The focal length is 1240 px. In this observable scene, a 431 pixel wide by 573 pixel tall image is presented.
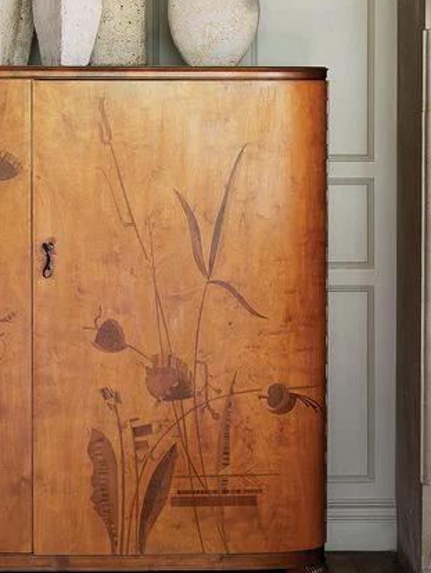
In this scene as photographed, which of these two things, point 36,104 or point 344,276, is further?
point 344,276

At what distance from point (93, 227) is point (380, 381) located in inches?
41.7

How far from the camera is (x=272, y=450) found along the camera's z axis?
3241 millimetres

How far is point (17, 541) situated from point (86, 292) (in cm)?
65

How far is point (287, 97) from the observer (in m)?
3.14

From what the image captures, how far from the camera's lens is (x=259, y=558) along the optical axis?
327 cm

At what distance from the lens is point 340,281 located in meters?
3.68

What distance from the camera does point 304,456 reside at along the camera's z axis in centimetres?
325

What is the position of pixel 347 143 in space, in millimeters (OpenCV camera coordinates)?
(387, -420, 3634)

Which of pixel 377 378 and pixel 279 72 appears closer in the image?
pixel 279 72

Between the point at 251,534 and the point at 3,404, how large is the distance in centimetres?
71

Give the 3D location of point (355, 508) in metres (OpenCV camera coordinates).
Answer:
(0.41, 0.64, 3.75)

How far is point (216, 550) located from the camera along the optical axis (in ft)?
10.7

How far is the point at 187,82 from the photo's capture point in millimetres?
3117

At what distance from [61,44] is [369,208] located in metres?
1.04

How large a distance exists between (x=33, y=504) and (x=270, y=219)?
0.94 meters

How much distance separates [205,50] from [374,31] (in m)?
0.57

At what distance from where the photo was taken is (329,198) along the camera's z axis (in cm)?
364

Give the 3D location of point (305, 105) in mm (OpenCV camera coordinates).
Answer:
(231, -461, 3149)

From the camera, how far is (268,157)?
3156 mm
